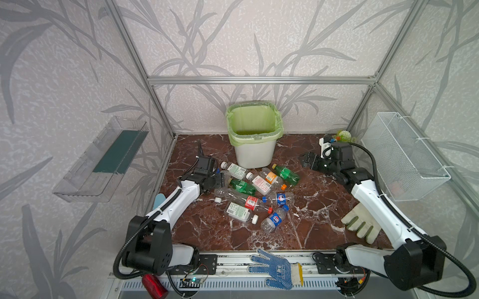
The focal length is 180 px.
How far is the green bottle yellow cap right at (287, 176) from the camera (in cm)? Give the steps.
Endpoints: (275, 170), (299, 182)
True size ≈ 13.7 cm
Apparent size = √((299 - 275)² + (182 - 170)²) = 27 px
Depth = focal length · true size / apparent size = 180 · 13.7 / 27 = 91.3 cm
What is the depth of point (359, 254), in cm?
58.7
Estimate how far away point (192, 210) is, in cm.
90.5
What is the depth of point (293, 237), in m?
0.827
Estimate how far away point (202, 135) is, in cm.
125.1
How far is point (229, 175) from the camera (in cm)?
96.3
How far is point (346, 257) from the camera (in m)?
0.642
